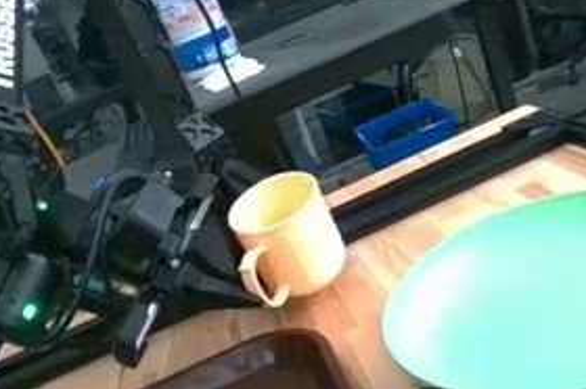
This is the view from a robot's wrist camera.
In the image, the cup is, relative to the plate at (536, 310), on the left.
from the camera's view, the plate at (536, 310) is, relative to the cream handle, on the right.
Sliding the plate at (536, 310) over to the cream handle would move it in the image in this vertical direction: up.
